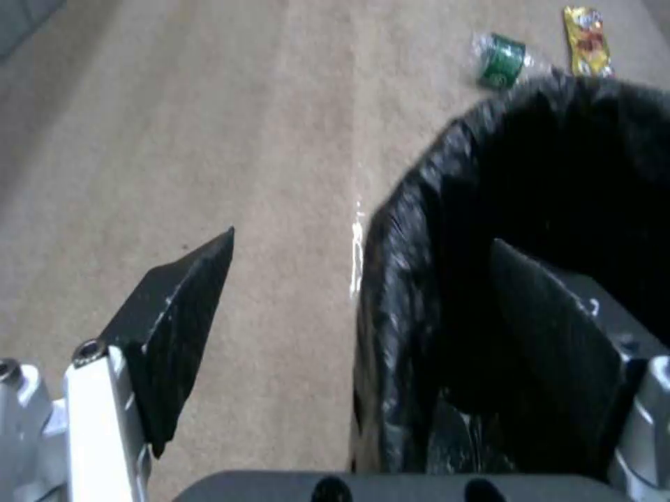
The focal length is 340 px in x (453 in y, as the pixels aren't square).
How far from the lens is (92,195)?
44.6 centimetres

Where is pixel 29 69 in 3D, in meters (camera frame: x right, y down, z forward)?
(-0.487, -0.215, 0.534)

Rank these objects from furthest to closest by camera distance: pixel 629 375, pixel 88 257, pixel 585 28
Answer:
1. pixel 585 28
2. pixel 88 257
3. pixel 629 375

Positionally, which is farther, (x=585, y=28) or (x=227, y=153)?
(x=585, y=28)

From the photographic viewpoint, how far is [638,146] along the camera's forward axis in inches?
6.76

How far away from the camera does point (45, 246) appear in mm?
411

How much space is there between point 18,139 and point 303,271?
1.420 ft

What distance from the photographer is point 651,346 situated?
2.81 inches

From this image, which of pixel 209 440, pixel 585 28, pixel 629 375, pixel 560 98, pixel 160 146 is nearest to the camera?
pixel 629 375

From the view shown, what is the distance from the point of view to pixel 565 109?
16.5cm

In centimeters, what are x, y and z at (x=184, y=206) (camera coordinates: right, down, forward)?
(-20.2, -4.4, 45.2)

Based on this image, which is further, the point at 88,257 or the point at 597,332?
the point at 88,257

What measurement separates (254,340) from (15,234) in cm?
31.7

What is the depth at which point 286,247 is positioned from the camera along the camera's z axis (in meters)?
0.44

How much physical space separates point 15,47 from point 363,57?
57.4 cm

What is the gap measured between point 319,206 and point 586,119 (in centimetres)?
33.6

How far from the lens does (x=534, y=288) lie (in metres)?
0.10

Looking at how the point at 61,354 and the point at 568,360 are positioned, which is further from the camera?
the point at 61,354

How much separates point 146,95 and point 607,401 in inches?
24.26

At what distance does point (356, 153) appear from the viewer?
0.52 meters

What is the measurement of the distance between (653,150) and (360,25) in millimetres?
570

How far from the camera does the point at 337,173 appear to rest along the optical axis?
49.7cm

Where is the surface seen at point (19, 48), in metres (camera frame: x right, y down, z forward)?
(-0.519, -0.248, 0.553)
